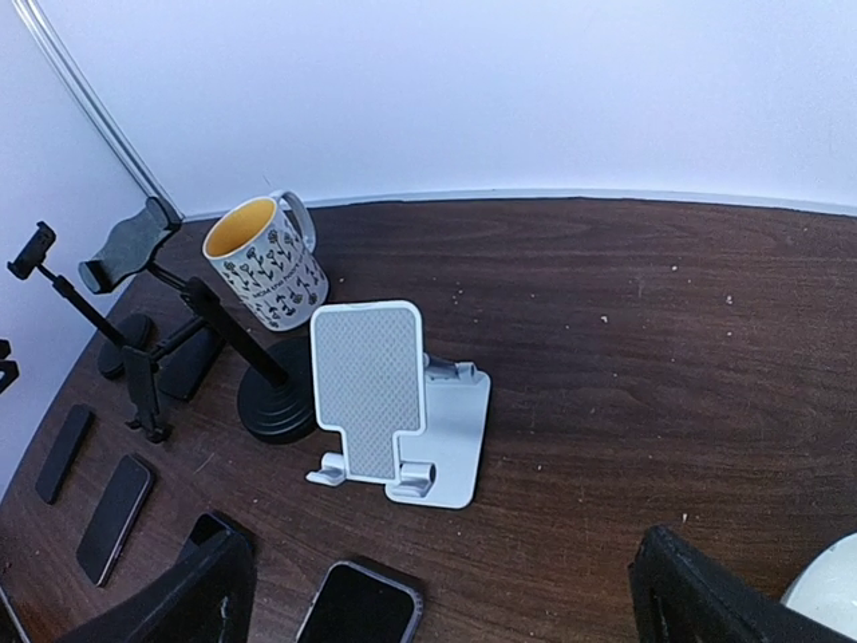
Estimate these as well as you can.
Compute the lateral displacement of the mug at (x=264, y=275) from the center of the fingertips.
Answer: Probably 16.1 cm to the left.
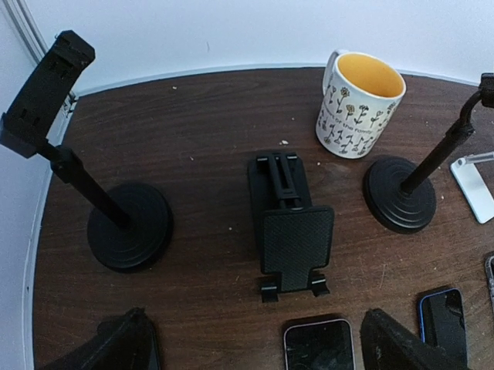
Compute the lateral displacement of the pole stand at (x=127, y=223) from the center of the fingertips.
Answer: Probably 14.6 cm to the left.
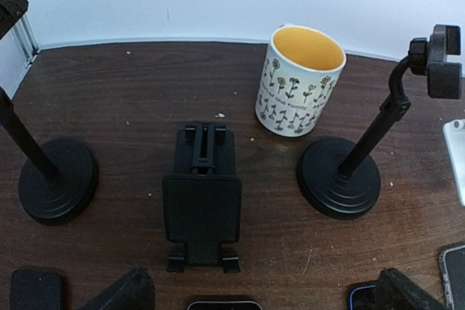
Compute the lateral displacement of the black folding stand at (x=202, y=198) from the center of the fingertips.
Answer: Probably 5.4 cm to the left.
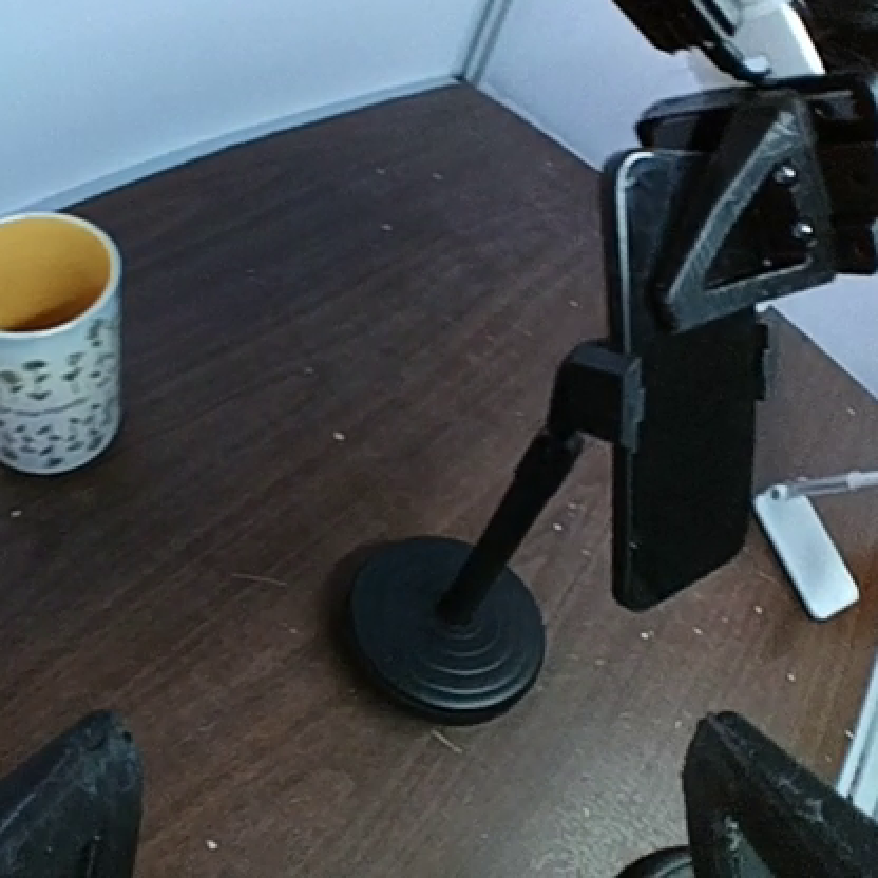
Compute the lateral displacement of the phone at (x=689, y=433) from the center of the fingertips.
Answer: Probably 8.8 cm to the right.
